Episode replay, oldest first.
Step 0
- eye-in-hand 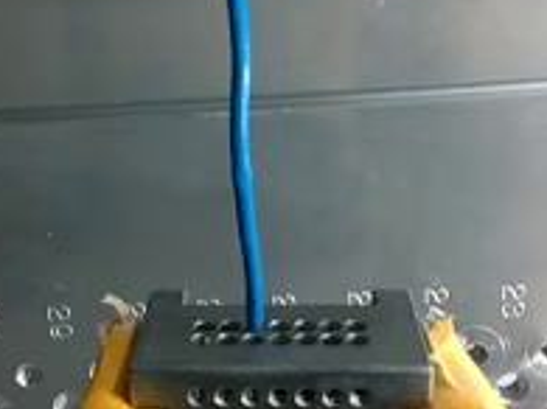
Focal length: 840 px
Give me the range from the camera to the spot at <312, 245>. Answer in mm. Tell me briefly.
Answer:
Maybe 218 mm.
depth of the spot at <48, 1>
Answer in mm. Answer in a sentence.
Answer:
It's about 204 mm away.
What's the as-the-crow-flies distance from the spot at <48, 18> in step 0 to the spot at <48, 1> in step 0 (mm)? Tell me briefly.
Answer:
Estimated: 4 mm.
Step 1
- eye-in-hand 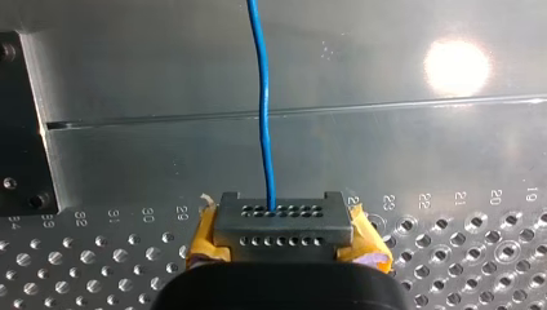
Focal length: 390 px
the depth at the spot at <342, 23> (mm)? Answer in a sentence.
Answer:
I'd say 199 mm.
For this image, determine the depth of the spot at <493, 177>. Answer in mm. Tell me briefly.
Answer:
218 mm, roughly.
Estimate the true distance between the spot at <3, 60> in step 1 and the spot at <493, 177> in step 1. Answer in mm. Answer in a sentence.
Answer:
That's roughly 271 mm.
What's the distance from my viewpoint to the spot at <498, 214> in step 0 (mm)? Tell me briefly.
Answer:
Roughly 216 mm from the viewpoint.
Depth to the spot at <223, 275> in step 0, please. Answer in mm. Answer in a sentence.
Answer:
I'd say 220 mm.
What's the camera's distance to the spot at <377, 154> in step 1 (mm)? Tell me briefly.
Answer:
216 mm.
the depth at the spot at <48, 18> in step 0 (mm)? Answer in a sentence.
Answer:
It's about 205 mm away.
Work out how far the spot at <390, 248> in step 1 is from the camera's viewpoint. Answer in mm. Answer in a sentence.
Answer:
It's about 231 mm away.
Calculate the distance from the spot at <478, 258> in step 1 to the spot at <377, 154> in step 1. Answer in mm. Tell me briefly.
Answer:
Around 90 mm, point to point.
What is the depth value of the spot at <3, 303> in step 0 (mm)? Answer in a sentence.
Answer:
The spot at <3, 303> in step 0 sits about 223 mm away.
